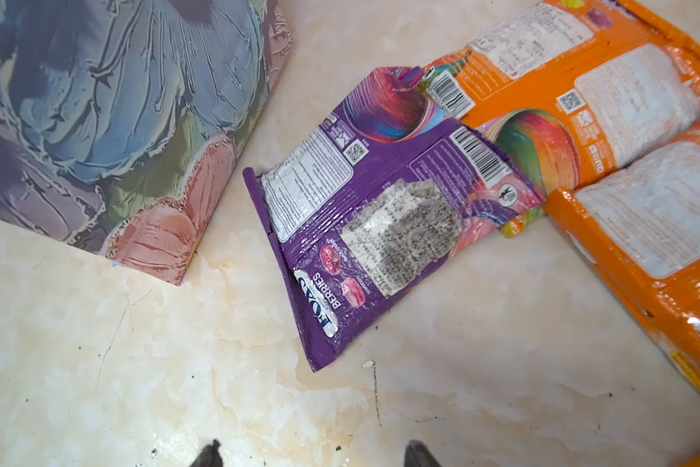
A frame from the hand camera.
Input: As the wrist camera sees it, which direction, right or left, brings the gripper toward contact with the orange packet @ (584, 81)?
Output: right
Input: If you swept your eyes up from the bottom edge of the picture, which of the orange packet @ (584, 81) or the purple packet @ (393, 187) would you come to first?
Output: the purple packet
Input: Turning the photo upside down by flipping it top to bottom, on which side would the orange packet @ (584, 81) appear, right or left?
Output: right
